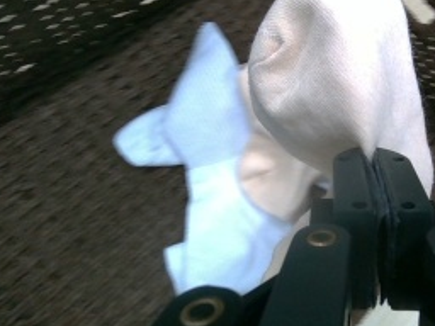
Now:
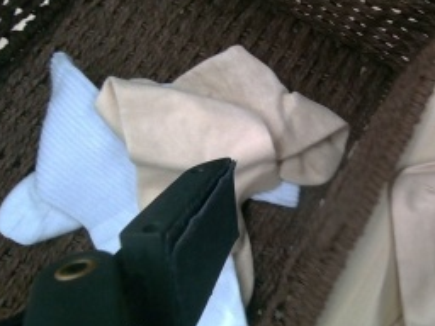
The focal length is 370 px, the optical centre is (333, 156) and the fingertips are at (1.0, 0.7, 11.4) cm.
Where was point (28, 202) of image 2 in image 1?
[146, 132]
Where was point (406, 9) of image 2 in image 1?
out of view
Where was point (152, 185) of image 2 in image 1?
[256, 150]
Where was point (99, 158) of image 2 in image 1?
[217, 116]
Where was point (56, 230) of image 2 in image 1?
[160, 161]
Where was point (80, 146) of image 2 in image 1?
[208, 102]
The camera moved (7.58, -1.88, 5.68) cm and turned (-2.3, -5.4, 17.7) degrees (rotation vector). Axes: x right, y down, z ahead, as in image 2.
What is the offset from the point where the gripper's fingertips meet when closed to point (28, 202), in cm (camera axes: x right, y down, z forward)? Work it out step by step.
Same point in image 1: (146, 132)
Lens distortion: small
Corrected for the turn = (146, 132) rotated by (2.3, 5.4, -17.7) degrees = (187, 169)
Parallax in x = 187 - 28 = 159 px
Pixels from centre = 187 - 333 = -146 px
Depth = (focal length * move right - pixels from centre * move ahead) / parallax = (370 * 7.58 - (-146) * 5.68) / 159 = (2804.6 - (-829.28)) / 159 = 3633.88 / 159 = 22.9 cm
Right of the camera: about -19.1 cm
Down from the camera: about 2.9 cm
From the fingertips = (right, down, depth) - fingertips = (-19.1, 2.9, 22.9) - (1.0, 0.7, 11.4) = (-20.1, 2.2, 11.5) cm
If I closed now, would that point be between the fingertips? no
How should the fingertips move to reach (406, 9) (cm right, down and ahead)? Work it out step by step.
Same point in image 1: out of view, so can't triangulate
Depth: about 21.4 cm
Right of the camera = (x - centre x) * depth / focal length = (406 - 333) * 21.4 / 370 = 4.2 cm
Down from the camera = (y - centre y) * depth / focal length = (9 - 156) * 21.4 / 370 = -8.5 cm
From the fingertips = (right, down, depth) - fingertips = (4.2, -8.5, 21.4) - (1.0, 0.7, 11.4) = (3.2, -9.2, 10.0) cm
If I closed now, would that point be between the fingertips? no
